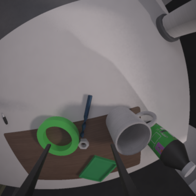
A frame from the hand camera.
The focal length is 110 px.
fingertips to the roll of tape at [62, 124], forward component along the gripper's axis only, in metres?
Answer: Around 0.105 m to go.
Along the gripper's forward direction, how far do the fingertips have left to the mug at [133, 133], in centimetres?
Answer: Something like 9.5 cm.
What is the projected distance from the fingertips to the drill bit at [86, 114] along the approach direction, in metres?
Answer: Roughly 0.119 m.
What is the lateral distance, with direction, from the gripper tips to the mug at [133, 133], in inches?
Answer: Around 4.7 in to the right.
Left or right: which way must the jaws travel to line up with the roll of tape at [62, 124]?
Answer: Left.
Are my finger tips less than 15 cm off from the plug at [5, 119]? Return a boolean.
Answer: False
